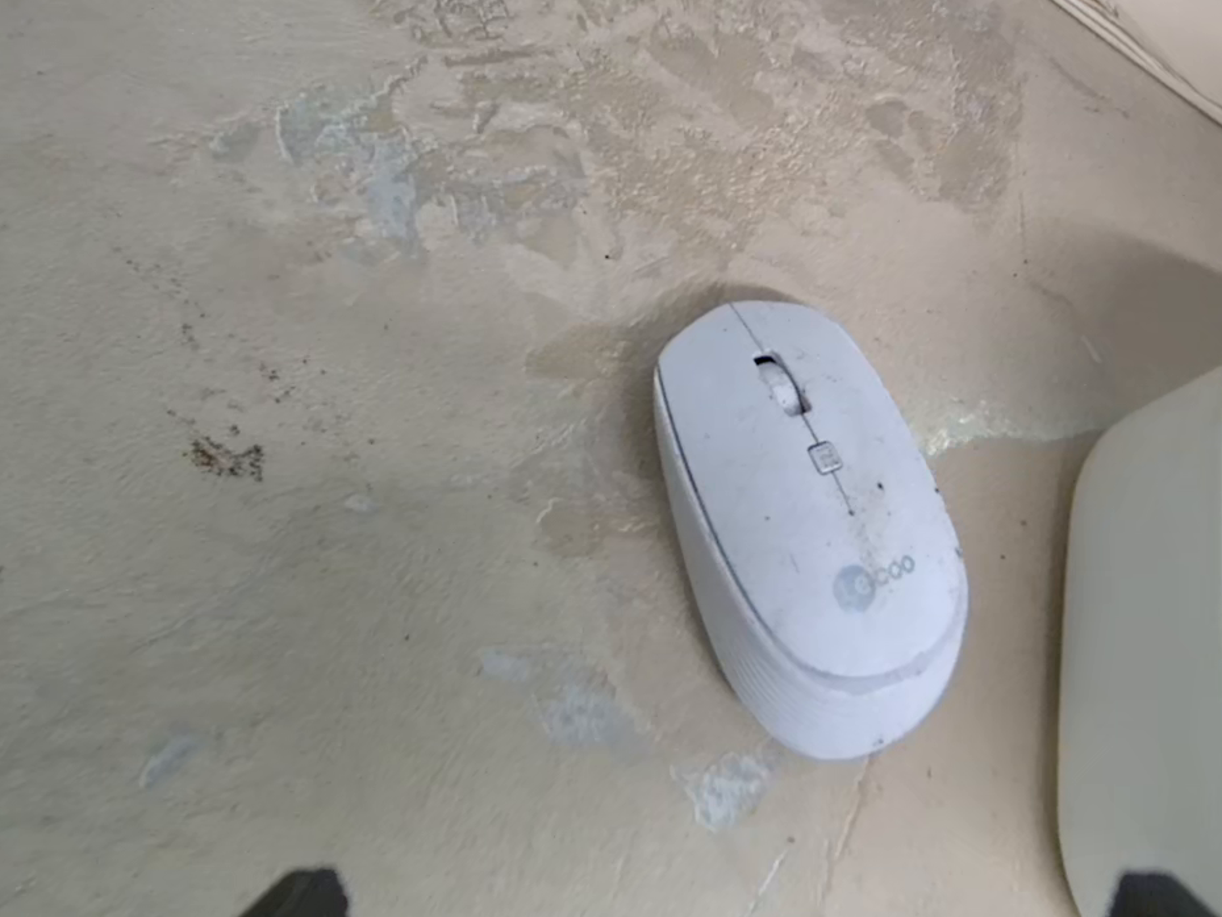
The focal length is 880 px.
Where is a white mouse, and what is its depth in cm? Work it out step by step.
Pixel: (809, 512)
Edges: (686, 564), (934, 485)
Size in the image = √((934 - 686)² + (564 - 485)²) = 260 px
True size ≈ 5.7 cm
Depth = focal length × true size / size in the image = 880 × 5.7 / 260 = 19.3 cm
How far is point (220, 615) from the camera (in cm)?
16.5
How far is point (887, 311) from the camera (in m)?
0.24
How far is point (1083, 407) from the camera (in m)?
0.26
